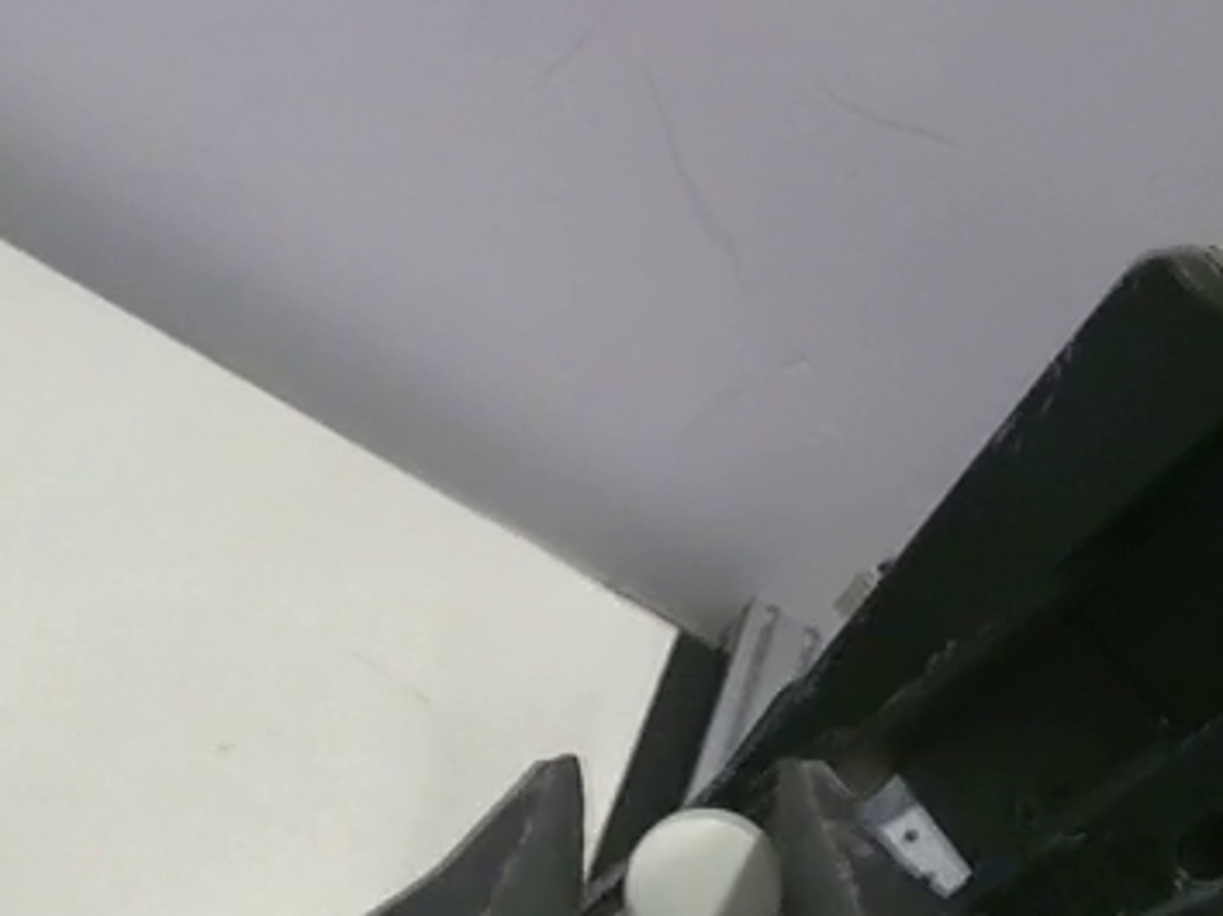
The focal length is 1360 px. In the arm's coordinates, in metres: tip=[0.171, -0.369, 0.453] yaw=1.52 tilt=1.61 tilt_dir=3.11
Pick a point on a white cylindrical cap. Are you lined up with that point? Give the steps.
White cylindrical cap: pixel (703, 883)
Where the gripper would land if lowered vertically: below the picture
Gap right in the picture ≈ 0.002 m
Gap up in the picture ≈ -0.014 m (as if seen from straight overhead; perspective puts the point's pixel above the landing spot)
Picture right, in the arm's axes = (cos(yaw), sin(yaw)) = (cos(1.52), sin(1.52)) = (0.051, 0.999)
Picture up, in the arm's axes = (-sin(yaw), cos(yaw)) = (-0.999, 0.051)
Move = gap right · picture right + gap up · picture up = 0.002 · (0.051, 0.999) + (-0.014) · (-0.999, 0.051) = (0.014, 0.001) m
Goal = tip + move = (0.171, -0.369) + (0.014, 0.001) = (0.185, -0.368) m
Length of the move = √(0.014² + 0.001²) = 0.014 m
Lined up (within 0.02 m)? 0.014 < 0.02, so yes
